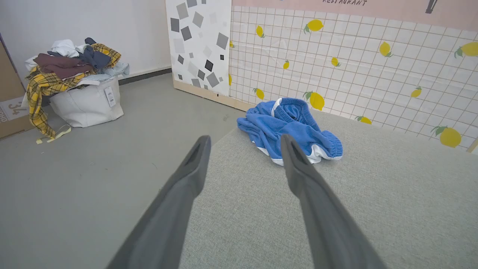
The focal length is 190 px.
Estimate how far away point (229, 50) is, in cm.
114.3
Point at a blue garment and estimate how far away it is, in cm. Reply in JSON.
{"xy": [279, 117], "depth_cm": 36.5}
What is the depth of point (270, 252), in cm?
20.8
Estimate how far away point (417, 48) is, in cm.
69.8
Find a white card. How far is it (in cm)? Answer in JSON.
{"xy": [108, 92], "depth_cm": 105.2}
